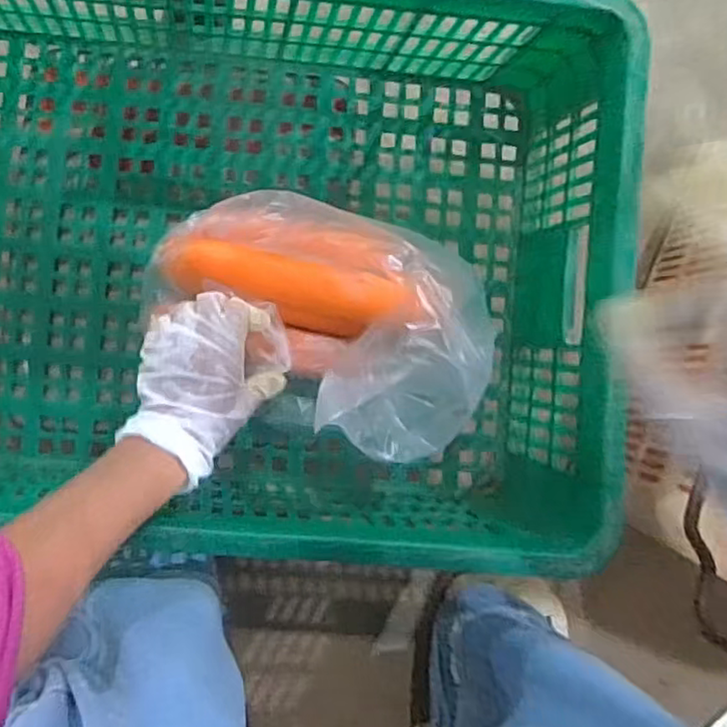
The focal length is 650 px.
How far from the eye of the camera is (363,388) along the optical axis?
0.427 metres

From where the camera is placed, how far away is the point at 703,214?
28.0 centimetres

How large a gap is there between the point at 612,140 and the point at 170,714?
1.507 feet

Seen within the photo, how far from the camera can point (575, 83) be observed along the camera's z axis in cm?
54.3

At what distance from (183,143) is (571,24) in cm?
31.7

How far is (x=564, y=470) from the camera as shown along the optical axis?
53.8 centimetres

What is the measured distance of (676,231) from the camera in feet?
0.942

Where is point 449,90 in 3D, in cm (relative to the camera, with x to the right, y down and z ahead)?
(7.3, -25.2, 60.1)

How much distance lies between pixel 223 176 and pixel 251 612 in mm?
442

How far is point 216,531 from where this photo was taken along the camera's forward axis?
43.9 cm

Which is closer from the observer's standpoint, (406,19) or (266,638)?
(406,19)

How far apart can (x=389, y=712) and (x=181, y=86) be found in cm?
64.8

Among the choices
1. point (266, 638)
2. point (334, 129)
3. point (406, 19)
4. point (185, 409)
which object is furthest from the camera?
point (266, 638)

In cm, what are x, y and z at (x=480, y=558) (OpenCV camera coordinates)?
(7.0, 12.8, 47.2)

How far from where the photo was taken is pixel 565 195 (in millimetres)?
548

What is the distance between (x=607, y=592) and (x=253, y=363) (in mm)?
480

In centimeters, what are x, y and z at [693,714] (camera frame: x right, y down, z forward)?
(32.7, 35.9, 80.0)

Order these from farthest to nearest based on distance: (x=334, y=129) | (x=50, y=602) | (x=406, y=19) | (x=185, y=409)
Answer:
(x=334, y=129) → (x=406, y=19) → (x=185, y=409) → (x=50, y=602)

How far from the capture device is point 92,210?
52.6cm

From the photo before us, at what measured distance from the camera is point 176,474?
40.5 centimetres

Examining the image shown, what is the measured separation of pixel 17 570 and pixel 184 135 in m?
0.391

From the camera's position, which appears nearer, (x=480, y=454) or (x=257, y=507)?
(x=257, y=507)

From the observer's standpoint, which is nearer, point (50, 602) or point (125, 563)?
point (50, 602)
